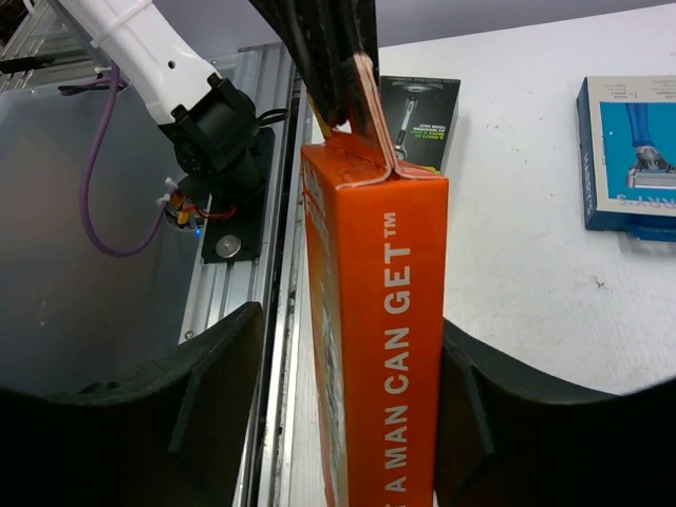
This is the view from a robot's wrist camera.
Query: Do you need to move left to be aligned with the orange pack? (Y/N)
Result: N
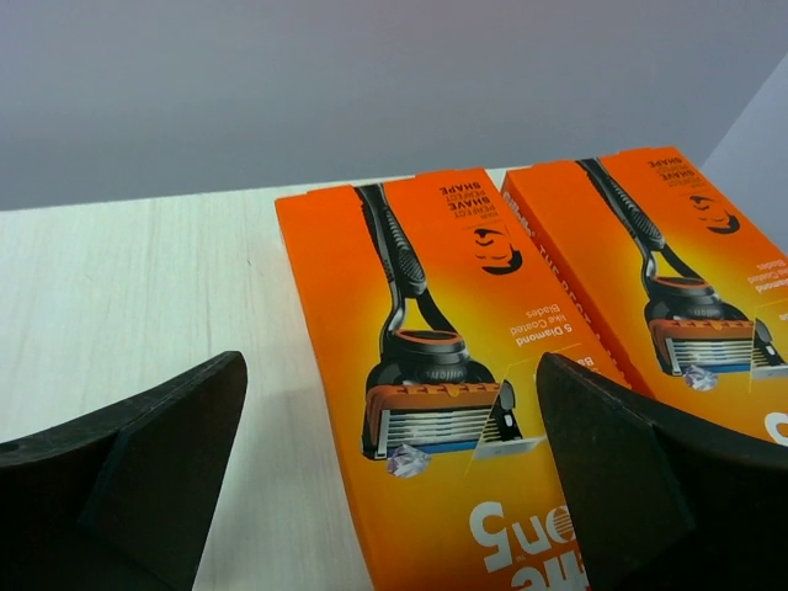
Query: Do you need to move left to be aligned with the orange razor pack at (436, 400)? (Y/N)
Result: N
